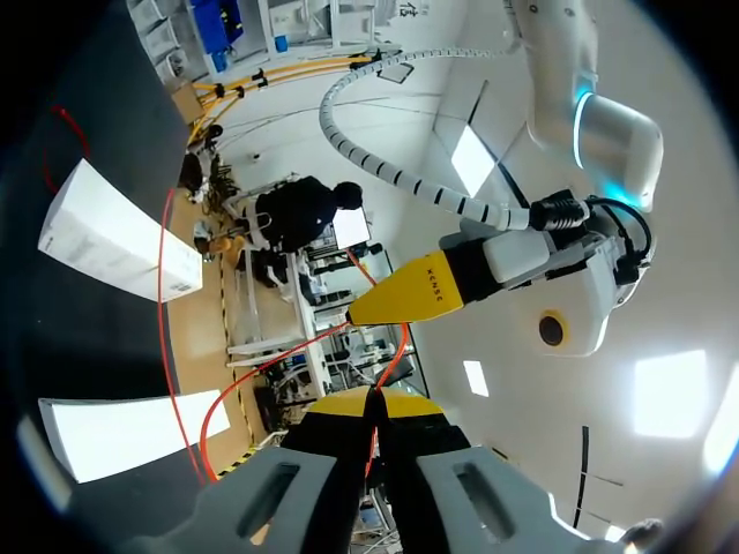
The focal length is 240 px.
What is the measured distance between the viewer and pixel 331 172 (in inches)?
119.03

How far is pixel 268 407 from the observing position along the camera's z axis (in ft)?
6.266

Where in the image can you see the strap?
(161, 285)

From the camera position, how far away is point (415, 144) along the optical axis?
2.924m

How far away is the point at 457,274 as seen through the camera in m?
0.101

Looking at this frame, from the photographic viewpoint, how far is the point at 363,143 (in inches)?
105.15

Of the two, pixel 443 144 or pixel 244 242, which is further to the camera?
pixel 443 144

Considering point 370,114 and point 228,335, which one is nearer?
point 228,335

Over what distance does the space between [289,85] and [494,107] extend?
1839mm

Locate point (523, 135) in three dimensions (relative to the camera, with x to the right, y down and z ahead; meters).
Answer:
(1.149, -1.143, 1.379)

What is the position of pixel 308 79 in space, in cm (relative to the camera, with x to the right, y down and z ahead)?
(-60.4, -183.5, 156.1)

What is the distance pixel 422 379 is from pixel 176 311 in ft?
18.337

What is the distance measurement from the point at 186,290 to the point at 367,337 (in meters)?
2.815

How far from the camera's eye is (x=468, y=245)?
104mm

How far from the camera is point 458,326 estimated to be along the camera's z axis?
3.610 meters

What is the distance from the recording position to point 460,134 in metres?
2.208

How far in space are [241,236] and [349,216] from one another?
3.661ft

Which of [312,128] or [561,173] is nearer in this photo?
[561,173]
